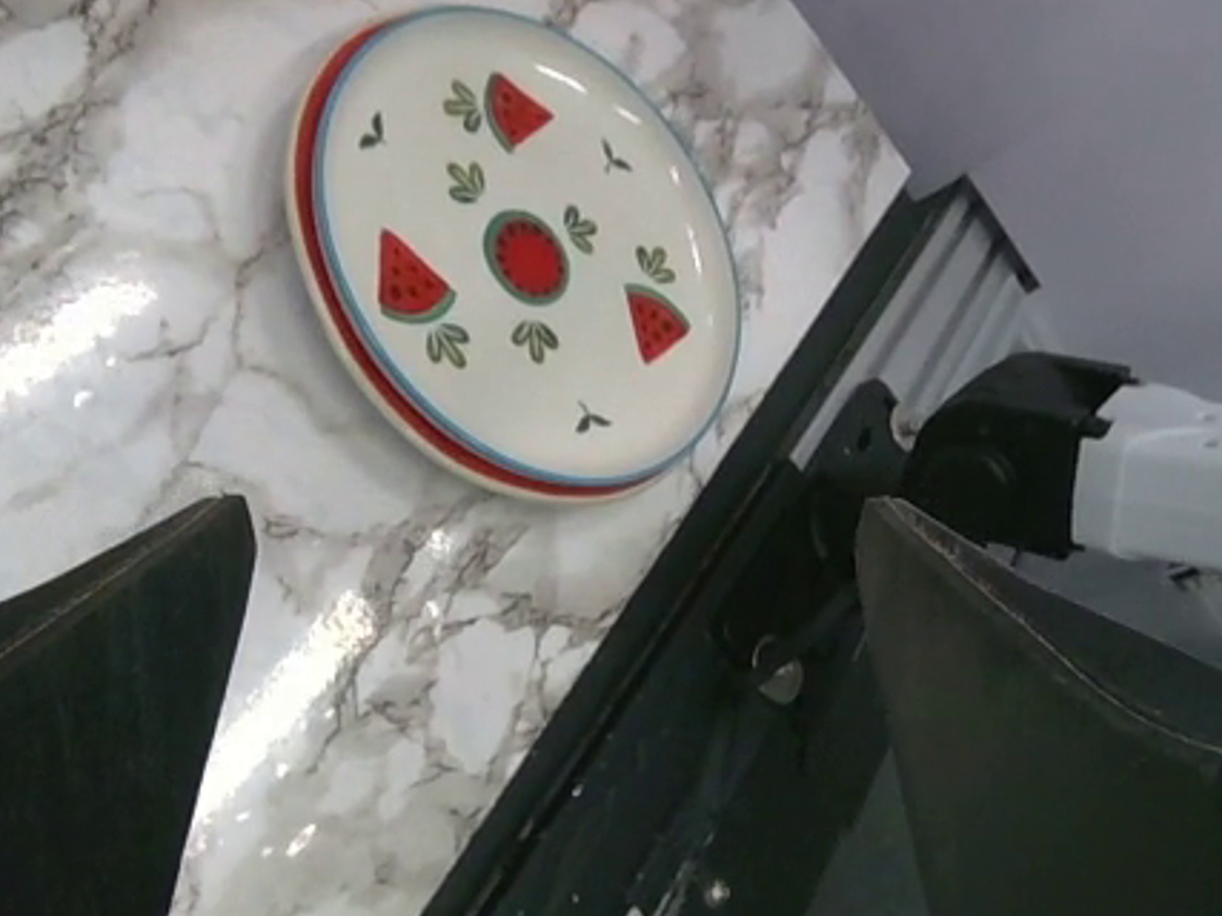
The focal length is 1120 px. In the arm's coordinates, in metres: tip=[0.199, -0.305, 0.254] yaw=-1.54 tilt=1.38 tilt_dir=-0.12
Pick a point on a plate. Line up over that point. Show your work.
Plate: at (519, 230)
Going straight down, the gripper lands at: (69, 738)
Offset right in the picture ≈ 0.128 m
Offset up in the picture ≈ 0.210 m
Picture right, in the arm's axes = (cos(yaw), sin(yaw)) = (cos(-1.54), sin(-1.54)) = (0.031, -1.000)
Picture up, in the arm's axes = (-sin(yaw), cos(yaw)) = (1.000, 0.031)
Move = offset right × picture right + offset up × picture up = 0.128 × (0.031, -1.000) + 0.210 × (1.000, 0.031) = (0.214, -0.121) m
Target = tip + move = (0.199, -0.305) + (0.214, -0.121) = (0.413, -0.426) m
Distance to move = √(0.214² + (-0.121)²) = 0.246 m
Lined up before moving (within 0.02 m)? 0.246 ≥ 0.02, so no
